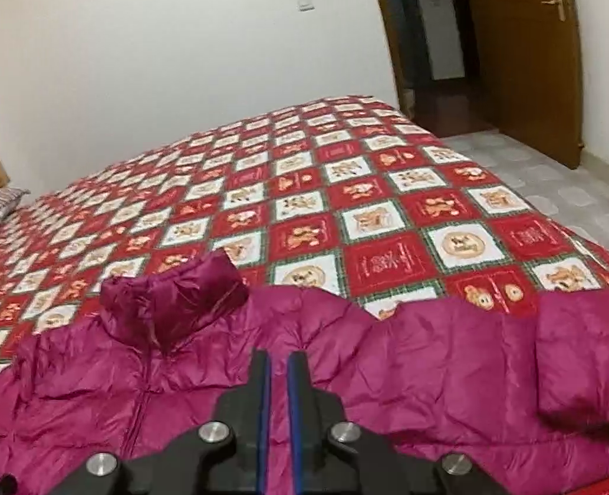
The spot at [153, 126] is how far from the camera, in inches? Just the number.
71.7
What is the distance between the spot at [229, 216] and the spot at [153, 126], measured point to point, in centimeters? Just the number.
156.1
